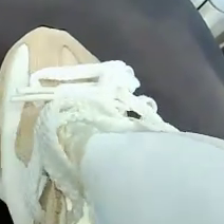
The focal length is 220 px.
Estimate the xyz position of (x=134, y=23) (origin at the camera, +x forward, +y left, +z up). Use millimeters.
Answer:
(325, -42, 135)

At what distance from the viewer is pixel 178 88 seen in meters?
0.299

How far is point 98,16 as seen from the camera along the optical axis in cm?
29.2

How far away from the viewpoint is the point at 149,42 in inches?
12.47

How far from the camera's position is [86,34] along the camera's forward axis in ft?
0.851

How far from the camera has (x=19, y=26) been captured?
8.66 inches

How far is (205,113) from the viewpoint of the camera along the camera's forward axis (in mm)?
312

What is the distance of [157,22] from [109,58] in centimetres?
16.8

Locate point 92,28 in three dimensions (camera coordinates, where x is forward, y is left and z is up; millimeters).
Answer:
(270, 18, 105)

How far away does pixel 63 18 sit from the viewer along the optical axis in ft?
0.844

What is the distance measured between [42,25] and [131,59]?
11.1 cm

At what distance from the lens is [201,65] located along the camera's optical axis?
0.373 metres

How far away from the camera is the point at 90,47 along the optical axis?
25.0 cm

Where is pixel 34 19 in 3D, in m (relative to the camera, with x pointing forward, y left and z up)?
(0.235, 0.079, 0.112)
